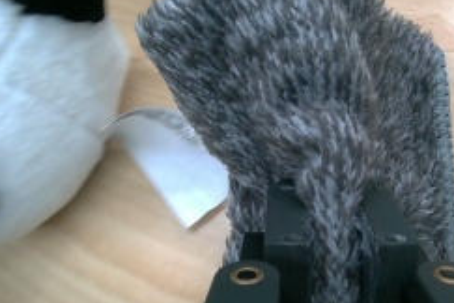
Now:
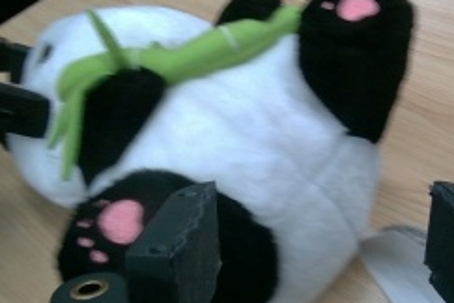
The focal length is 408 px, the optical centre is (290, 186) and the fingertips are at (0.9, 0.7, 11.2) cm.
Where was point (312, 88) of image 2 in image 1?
out of view
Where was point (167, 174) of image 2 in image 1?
out of view
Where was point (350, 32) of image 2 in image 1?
out of view
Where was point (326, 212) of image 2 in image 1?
[22, 106]
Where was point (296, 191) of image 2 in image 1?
out of view
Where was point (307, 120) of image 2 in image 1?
out of view
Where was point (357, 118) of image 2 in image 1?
out of view
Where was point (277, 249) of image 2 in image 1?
out of view
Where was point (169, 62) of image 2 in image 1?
out of view
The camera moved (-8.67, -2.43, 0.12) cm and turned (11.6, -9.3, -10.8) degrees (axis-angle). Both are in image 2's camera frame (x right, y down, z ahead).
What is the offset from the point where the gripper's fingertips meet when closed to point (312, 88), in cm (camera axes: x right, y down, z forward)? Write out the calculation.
Same point in image 1: out of view, so can't triangulate
Estimated depth: about 17.0 cm
Right of the camera = (x - centre x) * depth / focal length = (312 - 290) * 17.0 / 408 = 0.9 cm
Down from the camera = (y - centre y) * depth / focal length = (88 - 186) * 17.0 / 408 = -4.1 cm
Offset = (right, down, depth) - fingertips = (0.9, -4.1, 17.0) - (0.9, 0.7, 11.2) = (0.0, -4.8, 5.8) cm
If I closed now, would that point be between the fingertips? no
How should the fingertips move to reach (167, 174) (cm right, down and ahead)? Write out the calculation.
Same point in image 1: out of view, so can't triangulate
Estimated depth: about 13.9 cm
Right of the camera = (x - centre x) * depth / focal length = (167 - 290) * 13.9 / 408 = -4.2 cm
Down from the camera = (y - centre y) * depth / focal length = (174 - 186) * 13.9 / 408 = -0.4 cm
Offset = (right, down, depth) - fingertips = (-4.2, -0.4, 13.9) - (0.9, 0.7, 11.2) = (-5.1, -1.1, 2.7) cm
If I closed now, would that point be between the fingertips? no
